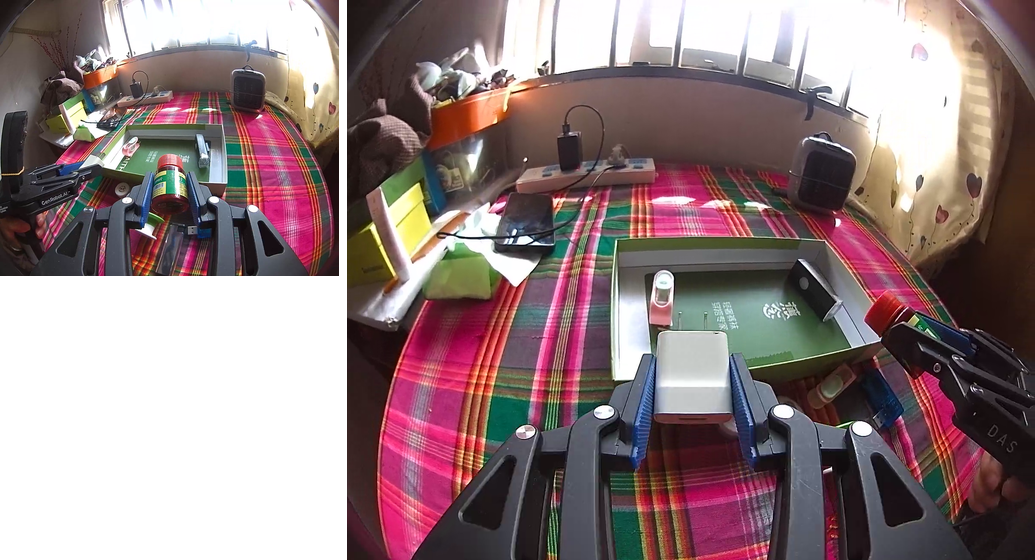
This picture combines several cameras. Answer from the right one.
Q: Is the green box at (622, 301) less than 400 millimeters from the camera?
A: yes
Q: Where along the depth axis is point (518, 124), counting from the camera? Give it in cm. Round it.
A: The depth is 43 centimeters.
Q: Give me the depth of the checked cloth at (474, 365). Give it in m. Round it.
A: Around 0.16 meters.
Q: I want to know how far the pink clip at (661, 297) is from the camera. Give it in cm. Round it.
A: Around 22 centimeters.
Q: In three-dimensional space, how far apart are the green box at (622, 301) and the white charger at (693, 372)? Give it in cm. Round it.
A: Just about 14 centimeters.
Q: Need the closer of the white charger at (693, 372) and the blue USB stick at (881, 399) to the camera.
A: The white charger is in front.
